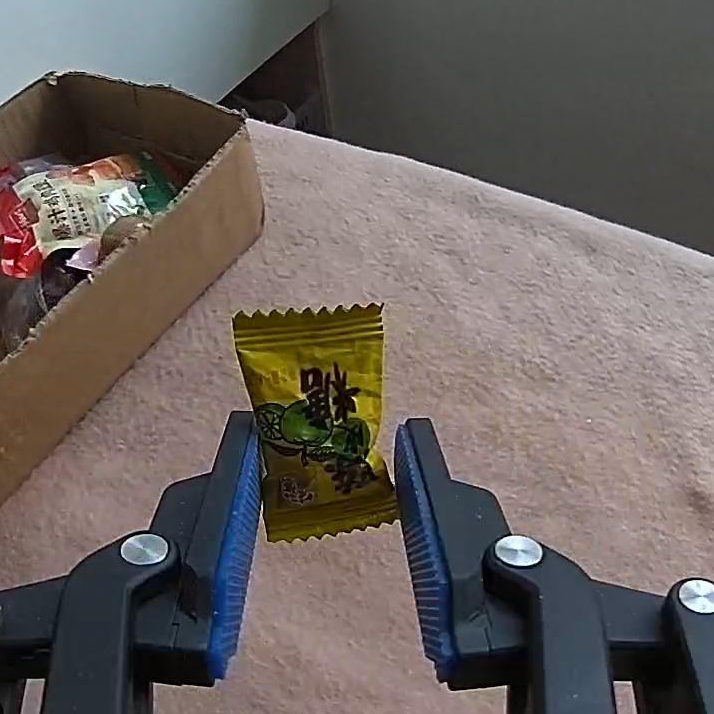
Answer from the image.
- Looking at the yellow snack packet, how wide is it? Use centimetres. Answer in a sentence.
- The width of the yellow snack packet is 2.3 centimetres.
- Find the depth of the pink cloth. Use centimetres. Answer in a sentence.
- From where the picture was taken, the pink cloth is about 21.8 centimetres away.
